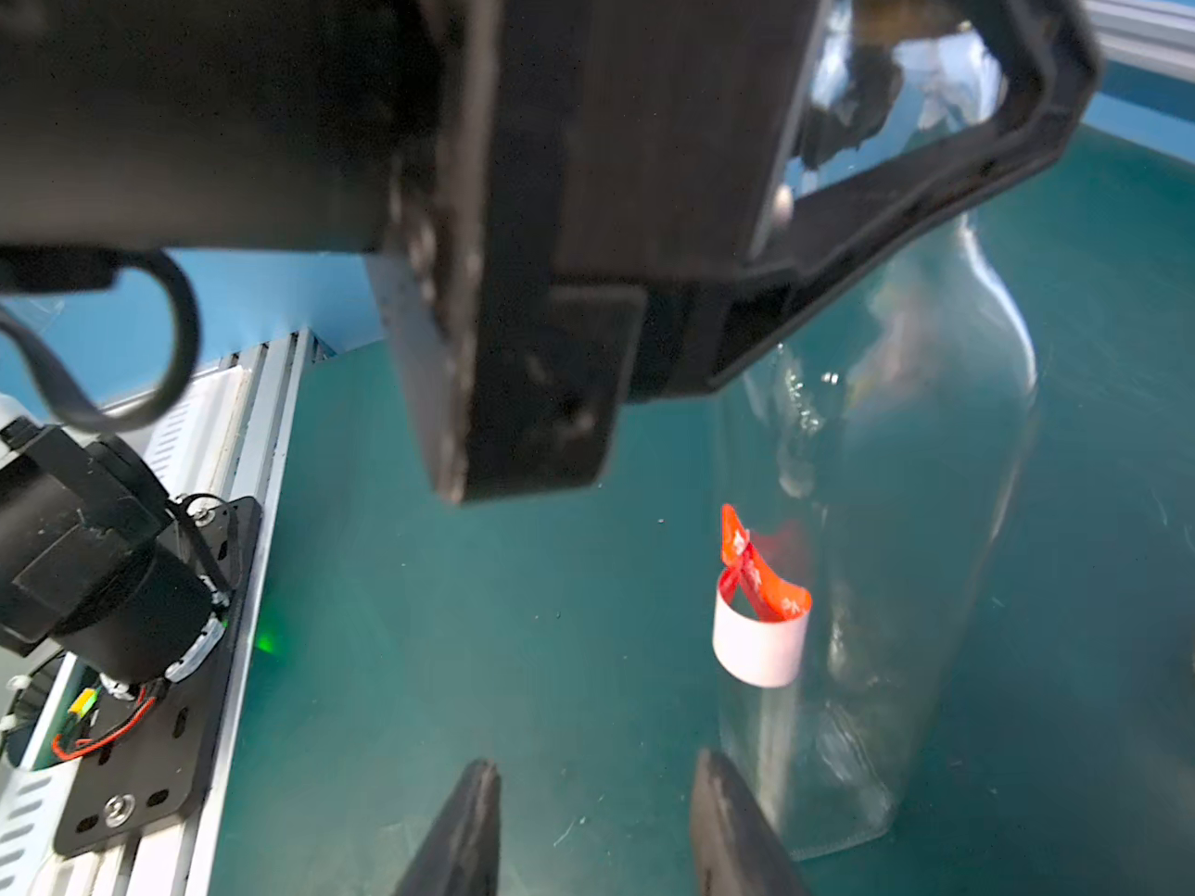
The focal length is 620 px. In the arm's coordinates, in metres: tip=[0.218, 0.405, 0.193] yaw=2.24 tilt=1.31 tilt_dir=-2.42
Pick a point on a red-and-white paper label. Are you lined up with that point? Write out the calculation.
Red-and-white paper label: at (757, 618)
Spot straight below the gripper: (588, 801)
Offset right in the image ≈ 0.033 m
Offset up in the image ≈ 0.043 m
Image right, in the arm's axes = (cos(yaw), sin(yaw)) = (cos(2.24), sin(2.24)) = (-0.620, 0.784)
Image up, in the arm's axes = (-sin(yaw), cos(yaw)) = (-0.784, -0.620)
Move = offset right × image right + offset up × image up = 0.033 × (-0.620, 0.784) + 0.043 × (-0.784, -0.620) = (-0.054, -0.001) m
New position = tip + move = (0.218, 0.405) + (-0.054, -0.001) = (0.164, 0.404) m
Distance to move = √((-0.054)² + (-0.001)²) = 0.054 m
Lined up (within 0.02 m)? 0.054 ≥ 0.02, so no
